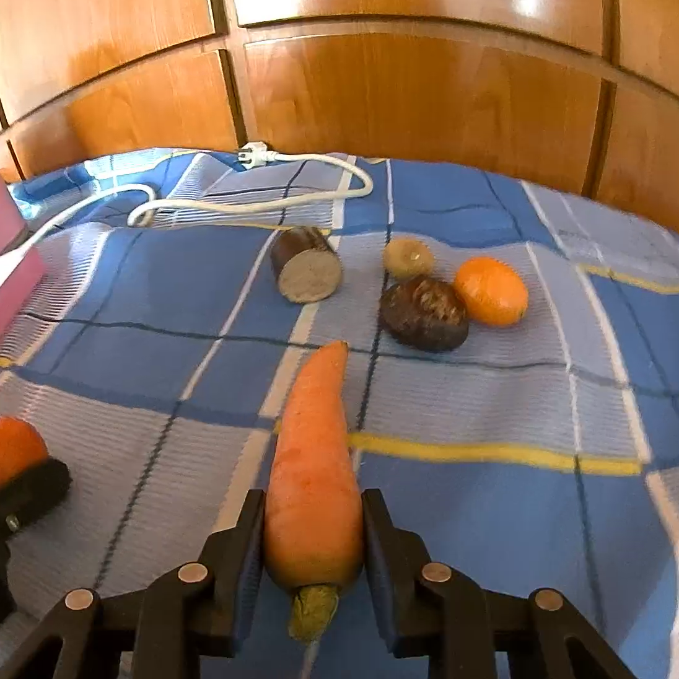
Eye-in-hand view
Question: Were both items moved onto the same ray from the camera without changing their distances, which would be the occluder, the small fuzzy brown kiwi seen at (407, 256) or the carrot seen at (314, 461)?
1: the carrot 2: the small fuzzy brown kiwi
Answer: 1

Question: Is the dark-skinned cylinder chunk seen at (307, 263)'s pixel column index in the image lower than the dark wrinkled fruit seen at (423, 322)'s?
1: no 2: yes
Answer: 2

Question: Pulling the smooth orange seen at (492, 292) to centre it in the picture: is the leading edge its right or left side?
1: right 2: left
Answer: 2

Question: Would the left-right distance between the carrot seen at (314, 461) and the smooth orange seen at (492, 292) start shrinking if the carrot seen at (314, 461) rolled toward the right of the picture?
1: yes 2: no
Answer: 1

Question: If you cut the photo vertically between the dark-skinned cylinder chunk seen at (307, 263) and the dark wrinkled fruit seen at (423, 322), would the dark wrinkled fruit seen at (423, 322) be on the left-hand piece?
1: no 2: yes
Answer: 1

